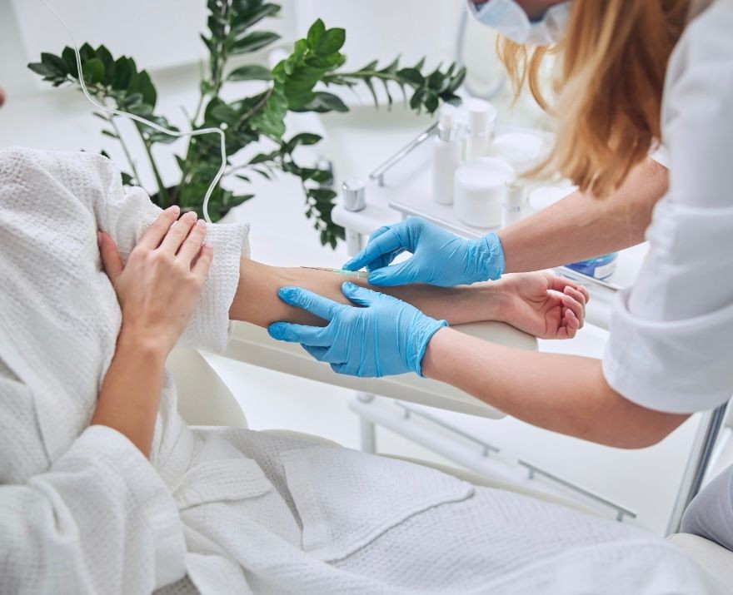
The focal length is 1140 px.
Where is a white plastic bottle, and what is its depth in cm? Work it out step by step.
Pixel: (445, 156)
Opposite edges: (442, 204), (448, 105)
Size in the image = √((448 − 442)² + (204 − 105)²) = 99 px
True size ≈ 13.4 cm
Distance from the camera = focal length × true size ÷ size in the image = 1140 × 13.4 ÷ 99 = 154.3 cm
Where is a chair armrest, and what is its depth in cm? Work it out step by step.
Pixel: (385, 387)
Opposite edges: (225, 354), (535, 349)
Size in the image = √((535 − 225)² + (354 − 349)²) = 310 px
True size ≈ 36.0 cm
Distance from the camera = focal length × true size ÷ size in the image = 1140 × 36.0 ÷ 310 = 132.4 cm
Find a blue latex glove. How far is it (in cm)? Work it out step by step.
Pixel: (361, 332)
Opposite edges: (272, 324), (427, 342)
Size in the image = √((427 − 272)² + (342 − 324)²) = 156 px
True size ≈ 17.2 cm
Distance from the camera = focal length × true size ÷ size in the image = 1140 × 17.2 ÷ 156 = 125.7 cm
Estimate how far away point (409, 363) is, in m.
1.241
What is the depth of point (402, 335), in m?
1.239
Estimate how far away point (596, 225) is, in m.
1.345
